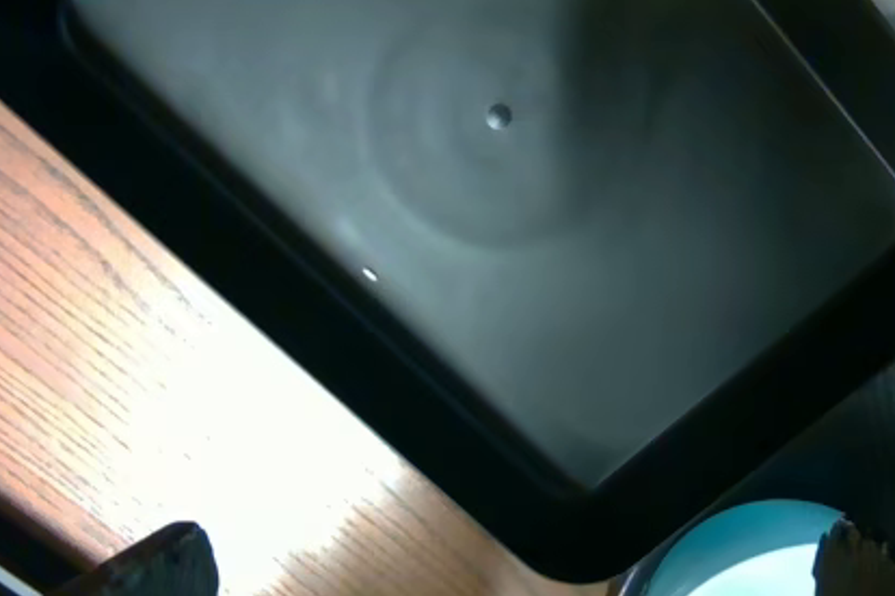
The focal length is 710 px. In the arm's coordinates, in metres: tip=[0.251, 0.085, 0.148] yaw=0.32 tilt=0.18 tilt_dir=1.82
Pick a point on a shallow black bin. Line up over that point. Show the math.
Shallow black bin: pixel (468, 199)
Spot straight below the gripper: (510, 280)
Offset right in the picture ≈ -0.015 m
Offset up in the picture ≈ 0.029 m
Picture right, in the arm's axes = (cos(yaw), sin(yaw)) = (cos(0.32), sin(0.32)) = (0.949, 0.315)
Picture up, in the arm's axes = (-sin(yaw), cos(yaw)) = (-0.315, 0.949)
Move = offset right × picture right + offset up × picture up = -0.015 × (0.949, 0.315) + 0.029 × (-0.315, 0.949) = (-0.023, 0.023) m
Goal = tip + move = (0.251, 0.085) + (-0.023, 0.023) = (0.228, 0.108) m
Length of the move = √((-0.023)² + 0.023²) = 0.033 m
Lined up before moving (within 0.02 m)? 0.033 ≥ 0.02, so no
